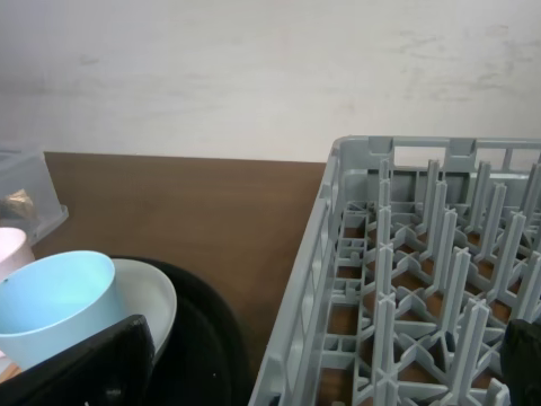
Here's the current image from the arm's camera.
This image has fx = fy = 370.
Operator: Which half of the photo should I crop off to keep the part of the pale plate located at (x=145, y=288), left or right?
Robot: right
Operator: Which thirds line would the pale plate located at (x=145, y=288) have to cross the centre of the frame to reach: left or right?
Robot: right
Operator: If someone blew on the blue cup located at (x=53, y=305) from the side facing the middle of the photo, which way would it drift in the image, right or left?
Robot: left
